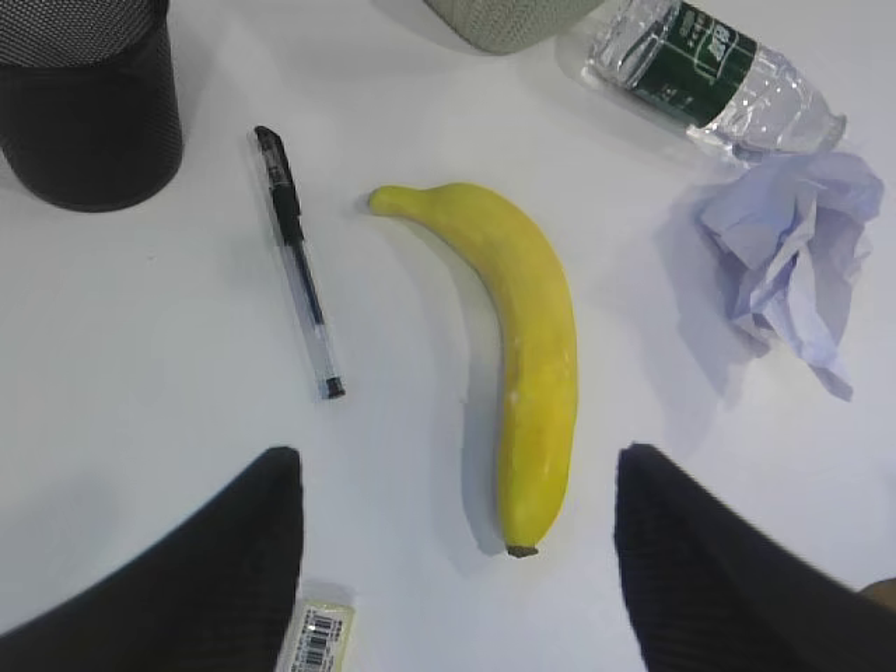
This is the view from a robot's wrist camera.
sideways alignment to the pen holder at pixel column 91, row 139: left 14.8 centimetres
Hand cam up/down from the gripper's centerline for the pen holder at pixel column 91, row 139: up
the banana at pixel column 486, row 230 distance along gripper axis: 24.0 centimetres
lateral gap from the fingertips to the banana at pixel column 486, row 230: right 1.5 centimetres
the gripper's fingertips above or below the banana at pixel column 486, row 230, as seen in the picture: below
